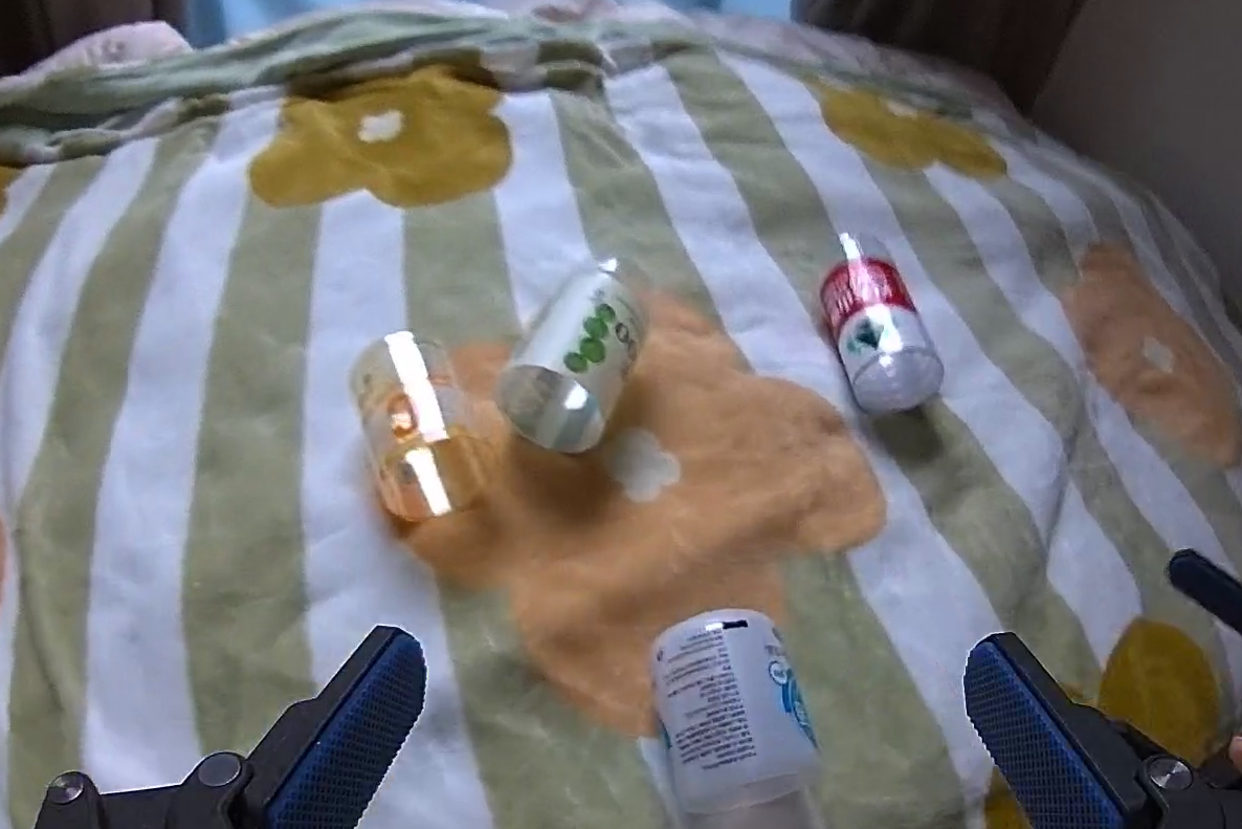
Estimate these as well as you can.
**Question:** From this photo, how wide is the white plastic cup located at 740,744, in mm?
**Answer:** 53 millimetres

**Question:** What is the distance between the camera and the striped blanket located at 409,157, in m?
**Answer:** 0.455 metres

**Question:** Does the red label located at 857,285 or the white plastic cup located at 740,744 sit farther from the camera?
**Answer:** The red label

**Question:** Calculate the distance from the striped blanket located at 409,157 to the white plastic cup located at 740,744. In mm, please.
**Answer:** 494 millimetres

